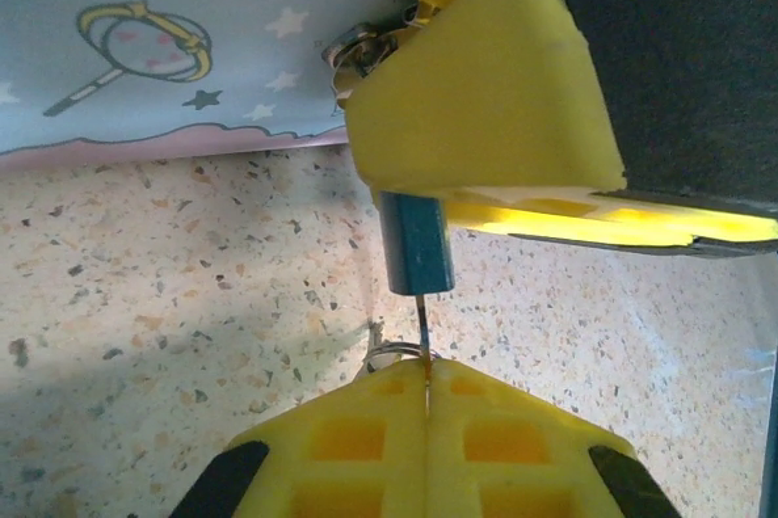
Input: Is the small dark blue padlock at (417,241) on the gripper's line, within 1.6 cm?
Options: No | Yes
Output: No
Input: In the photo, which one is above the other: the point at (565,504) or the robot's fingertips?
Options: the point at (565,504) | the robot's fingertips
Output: the robot's fingertips
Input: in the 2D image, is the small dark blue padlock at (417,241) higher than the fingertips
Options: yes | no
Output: yes
